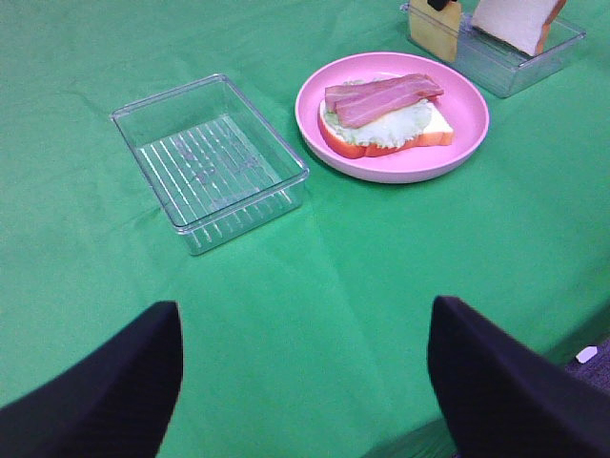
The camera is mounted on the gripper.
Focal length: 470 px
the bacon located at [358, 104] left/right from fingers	right by 68 mm
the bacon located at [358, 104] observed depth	521 mm
